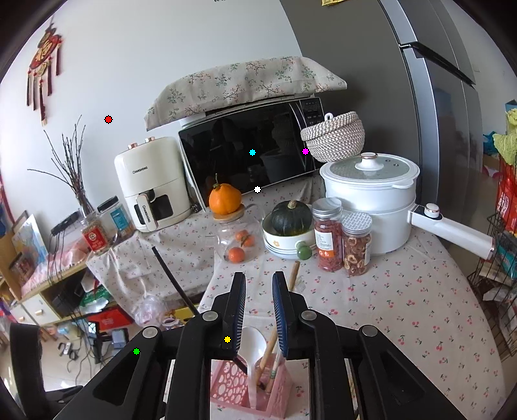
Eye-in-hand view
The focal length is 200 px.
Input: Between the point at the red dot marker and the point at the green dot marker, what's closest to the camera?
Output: point at the green dot marker
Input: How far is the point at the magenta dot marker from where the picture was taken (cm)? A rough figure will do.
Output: 59
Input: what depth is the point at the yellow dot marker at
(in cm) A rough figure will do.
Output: 7
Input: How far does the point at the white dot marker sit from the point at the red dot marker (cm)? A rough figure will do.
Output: 74
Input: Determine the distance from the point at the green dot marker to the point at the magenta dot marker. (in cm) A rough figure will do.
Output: 63
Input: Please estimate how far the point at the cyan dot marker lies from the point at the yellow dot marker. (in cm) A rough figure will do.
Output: 54
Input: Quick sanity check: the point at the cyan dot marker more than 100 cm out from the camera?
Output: no
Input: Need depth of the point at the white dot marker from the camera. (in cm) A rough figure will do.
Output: 60
